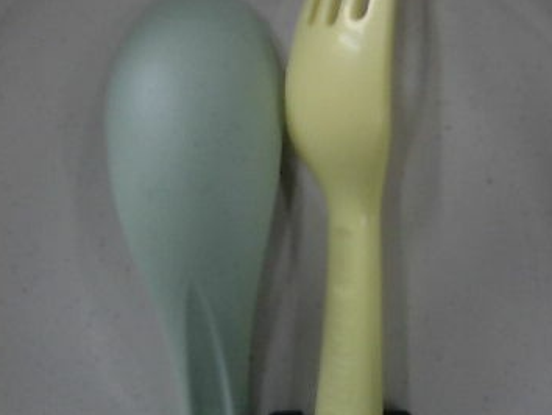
How much distance separates the camera from the surface at (99, 370)? No need to be exact. Reply in plain English.
16 centimeters from the camera.
How much distance separates the camera from the surface at (186, 184)? No need to be exact. Reply in plain English.
14 centimeters from the camera.
How much distance separates the camera from the surface at (526, 180)? No need to be exact. Reply in plain English.
15 centimeters from the camera.
How much distance separates the camera from the surface at (283, 41)? No need to be exact. Reply in plain English.
15 centimeters from the camera.
How much distance separates the camera from the surface at (529, 256)? No need to be exact. Reply in plain English.
15 centimeters from the camera.
How much distance separates the camera from the surface at (381, 42)? No need to be exact. Reply in plain English.
14 centimeters from the camera.
Guess how far the surface at (256, 109) is from the lens. No need to be exact. Reply in plain English.
14 centimeters, roughly.
